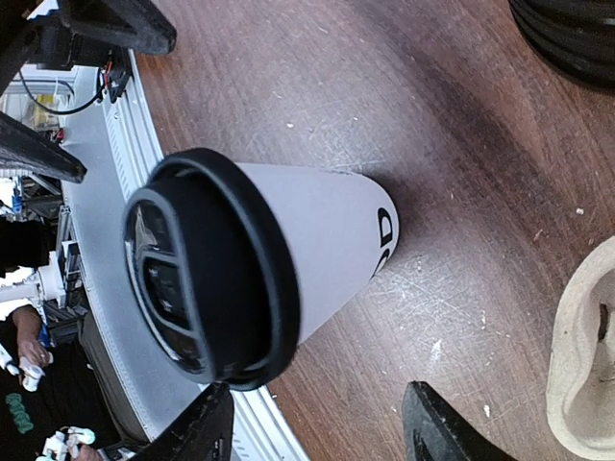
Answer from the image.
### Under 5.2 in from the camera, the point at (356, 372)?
No

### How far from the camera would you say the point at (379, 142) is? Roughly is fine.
Approx. 7 in

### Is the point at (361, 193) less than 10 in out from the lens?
Yes

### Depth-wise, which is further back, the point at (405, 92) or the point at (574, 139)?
The point at (405, 92)

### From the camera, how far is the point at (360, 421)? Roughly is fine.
Approx. 8 in

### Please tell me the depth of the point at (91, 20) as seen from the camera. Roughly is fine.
Approx. 4 in

